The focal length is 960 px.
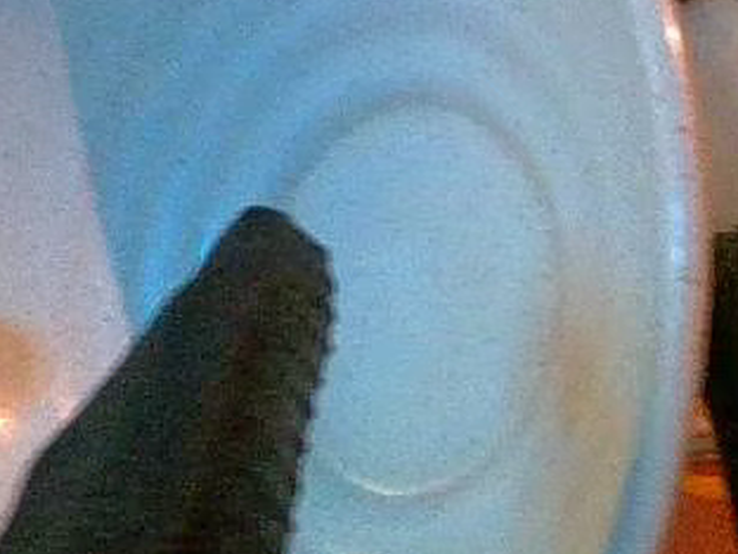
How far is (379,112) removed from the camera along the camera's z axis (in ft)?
0.51

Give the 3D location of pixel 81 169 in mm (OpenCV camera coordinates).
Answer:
(-56, -21, 188)

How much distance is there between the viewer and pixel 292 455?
76 mm

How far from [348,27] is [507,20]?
37mm

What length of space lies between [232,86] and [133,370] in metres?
0.11

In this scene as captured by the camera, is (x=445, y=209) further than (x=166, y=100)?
No

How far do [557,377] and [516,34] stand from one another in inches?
1.83

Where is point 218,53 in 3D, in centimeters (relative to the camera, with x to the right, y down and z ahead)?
(-2.7, -4.1, 17.3)

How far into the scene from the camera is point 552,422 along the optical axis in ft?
0.42

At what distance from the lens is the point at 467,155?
142mm

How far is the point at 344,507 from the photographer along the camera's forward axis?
0.509ft

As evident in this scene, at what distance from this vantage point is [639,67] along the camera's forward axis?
0.250ft

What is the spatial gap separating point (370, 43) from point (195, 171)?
49mm

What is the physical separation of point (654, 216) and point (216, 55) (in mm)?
116

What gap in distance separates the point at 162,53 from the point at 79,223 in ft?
0.13

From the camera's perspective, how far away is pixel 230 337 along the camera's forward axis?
0.08 meters

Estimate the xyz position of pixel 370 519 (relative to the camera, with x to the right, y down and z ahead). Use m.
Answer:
(0.001, 0.037, 0.151)

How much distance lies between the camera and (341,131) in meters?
0.16

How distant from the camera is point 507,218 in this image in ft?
0.45
